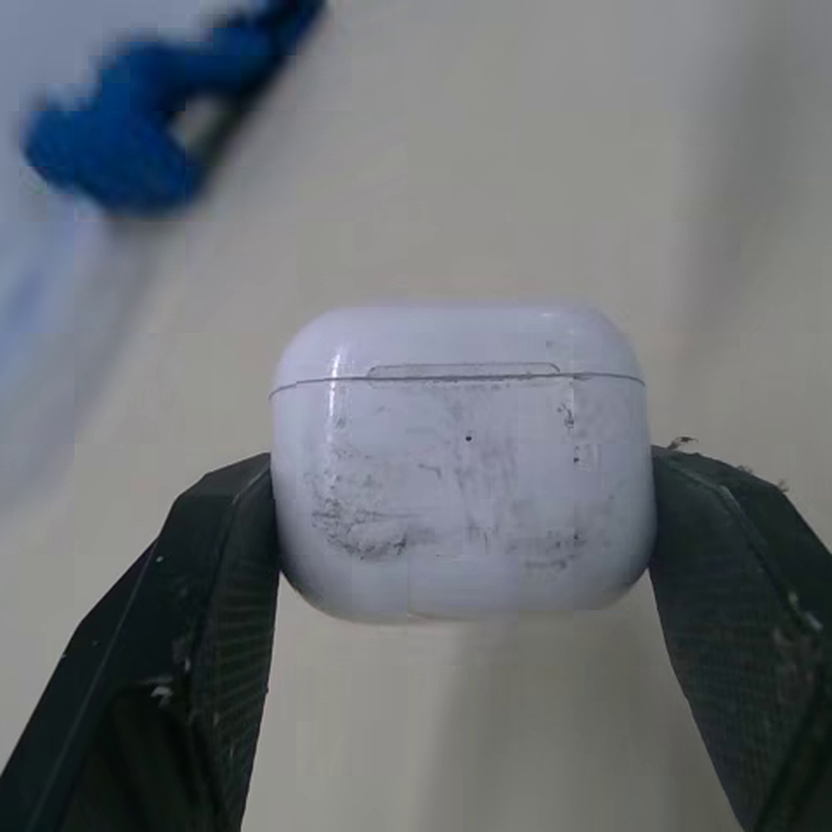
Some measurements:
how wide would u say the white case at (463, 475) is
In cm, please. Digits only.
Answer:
4.8
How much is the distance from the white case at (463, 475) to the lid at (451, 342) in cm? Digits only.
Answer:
1.7
